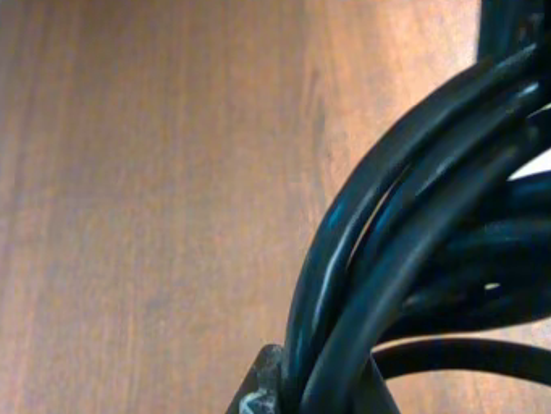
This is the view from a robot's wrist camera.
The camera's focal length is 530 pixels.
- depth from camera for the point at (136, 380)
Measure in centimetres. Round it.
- 41 cm
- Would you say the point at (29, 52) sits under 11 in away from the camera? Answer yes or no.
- no
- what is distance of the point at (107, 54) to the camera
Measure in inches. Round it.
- 24 in
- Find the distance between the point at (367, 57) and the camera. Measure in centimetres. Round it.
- 48 cm
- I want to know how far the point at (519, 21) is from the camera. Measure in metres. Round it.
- 0.08 m
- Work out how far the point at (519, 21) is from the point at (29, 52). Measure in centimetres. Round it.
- 67 cm
